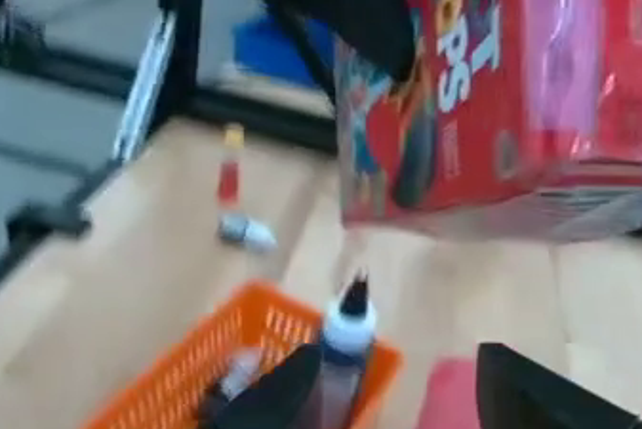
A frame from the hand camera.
[request] Along the direction of approach, how far does the carton at (562, 58) lie ahead of the tips in centimeters? Return JSON.
[reply] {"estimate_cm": 2}
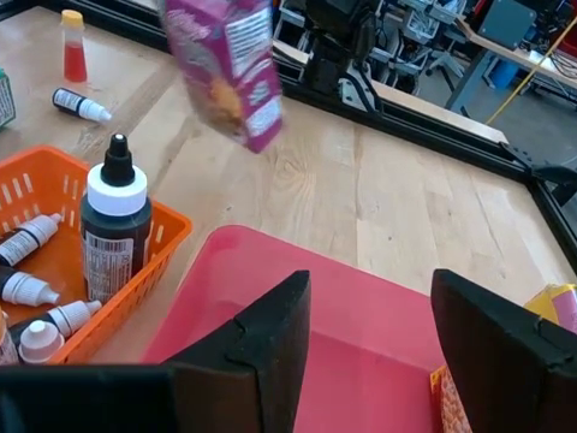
[request] Along the direction of approach, how far does the black-capped bottle at (114, 235) lie ahead of the tips in centimeters? Return JSON.
[reply] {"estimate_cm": 9}
